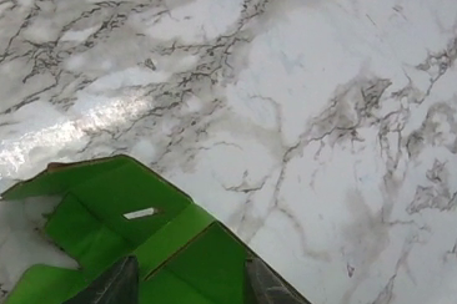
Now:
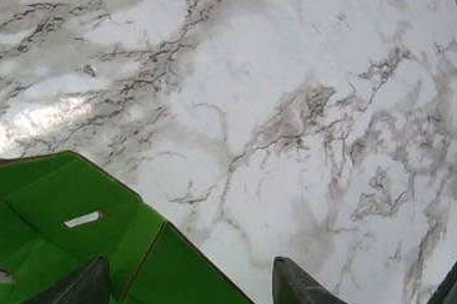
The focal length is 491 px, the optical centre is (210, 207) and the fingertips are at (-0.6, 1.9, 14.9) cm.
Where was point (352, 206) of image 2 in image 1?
[408, 198]
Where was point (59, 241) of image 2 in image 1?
[120, 231]
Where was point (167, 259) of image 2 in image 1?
[217, 251]
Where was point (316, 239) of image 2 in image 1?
[371, 231]
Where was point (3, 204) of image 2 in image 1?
[69, 195]
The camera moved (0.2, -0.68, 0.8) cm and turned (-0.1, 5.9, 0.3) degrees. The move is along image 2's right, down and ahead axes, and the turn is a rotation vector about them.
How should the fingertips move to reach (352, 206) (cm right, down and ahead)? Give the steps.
Same point in image 1: (408, 198)
Lens distortion: small
Corrected for the turn = (408, 198) rotated by (0.1, -5.9, -0.3) degrees = (351, 197)
Parallax in y = 197 - 206 = -9 px, too small to triangulate
Estimated depth ≈ 37.4 cm
Right of the camera = (x - centre x) · depth / focal length = (352 - 210) · 37.4 / 491 = 10.8 cm
Down from the camera = (y - centre y) · depth / focal length = (206 - 207) · 37.4 / 491 = -0.1 cm
Offset = (right, down, depth) - fingertips = (10.8, -0.1, 37.4) - (-0.6, 1.9, 14.9) = (11.4, -2.0, 22.5) cm
Between the fingers? no
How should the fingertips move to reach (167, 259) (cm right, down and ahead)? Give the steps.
Same point in image 1: (217, 251)
Lens distortion: small
Corrected for the turn = (217, 251) rotated by (0.1, -5.9, -0.3) degrees = (167, 250)
Parallax in y = 250 - 259 = -9 px, too small to triangulate
Estimated depth ≈ 17.2 cm
Right of the camera = (x - centre x) · depth / focal length = (167 - 210) · 17.2 / 491 = -1.5 cm
Down from the camera = (y - centre y) · depth / focal length = (259 - 207) · 17.2 / 491 = 1.8 cm
Offset = (right, down, depth) - fingertips = (-1.5, 1.8, 17.2) - (-0.6, 1.9, 14.9) = (-0.9, -0.1, 2.3) cm
Between the fingers? no
